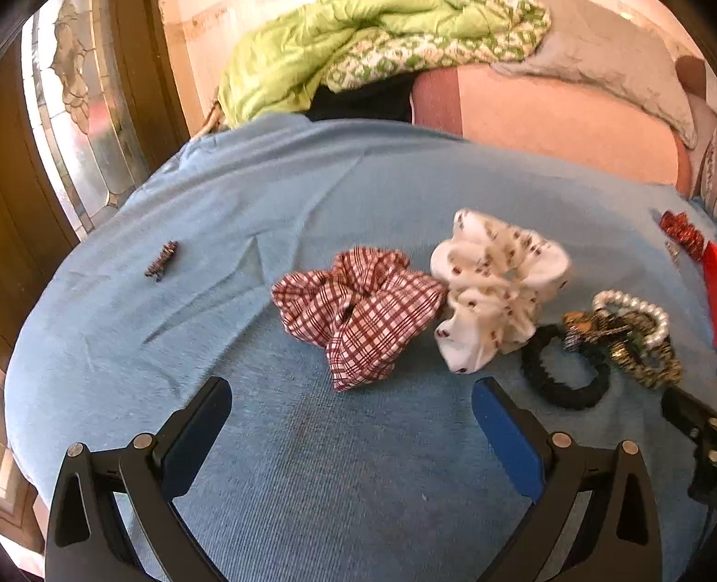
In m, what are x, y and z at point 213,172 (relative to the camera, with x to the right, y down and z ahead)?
(-0.225, -0.187, 0.373)

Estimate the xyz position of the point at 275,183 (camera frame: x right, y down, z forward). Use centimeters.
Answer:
(-10.5, -13.9, 33.5)

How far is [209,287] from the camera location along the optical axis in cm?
19.5

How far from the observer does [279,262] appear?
0.212 metres

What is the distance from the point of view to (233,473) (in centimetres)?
10.0

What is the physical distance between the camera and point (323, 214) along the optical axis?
0.263 meters

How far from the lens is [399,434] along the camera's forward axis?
0.113 metres

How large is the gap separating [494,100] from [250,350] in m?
0.610

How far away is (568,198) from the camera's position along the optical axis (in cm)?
27.6

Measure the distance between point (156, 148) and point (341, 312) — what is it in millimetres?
1100

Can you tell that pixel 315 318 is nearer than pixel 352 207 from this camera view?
Yes

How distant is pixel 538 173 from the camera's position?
1.092 ft

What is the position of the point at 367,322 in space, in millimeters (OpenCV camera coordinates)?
(4, 13, 121)

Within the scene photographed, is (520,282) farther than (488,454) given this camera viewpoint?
Yes

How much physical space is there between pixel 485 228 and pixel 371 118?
56.9 cm

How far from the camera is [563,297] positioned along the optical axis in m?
0.163

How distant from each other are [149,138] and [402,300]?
1.116 meters

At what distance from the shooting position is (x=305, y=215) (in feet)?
0.869

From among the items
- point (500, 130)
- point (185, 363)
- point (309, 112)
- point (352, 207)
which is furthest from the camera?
point (309, 112)

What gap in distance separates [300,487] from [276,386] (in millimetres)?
53

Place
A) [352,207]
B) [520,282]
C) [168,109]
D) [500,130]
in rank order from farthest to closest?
[168,109] → [500,130] → [352,207] → [520,282]

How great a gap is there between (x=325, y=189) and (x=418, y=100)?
40.1 centimetres

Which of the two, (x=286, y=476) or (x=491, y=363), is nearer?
(x=286, y=476)
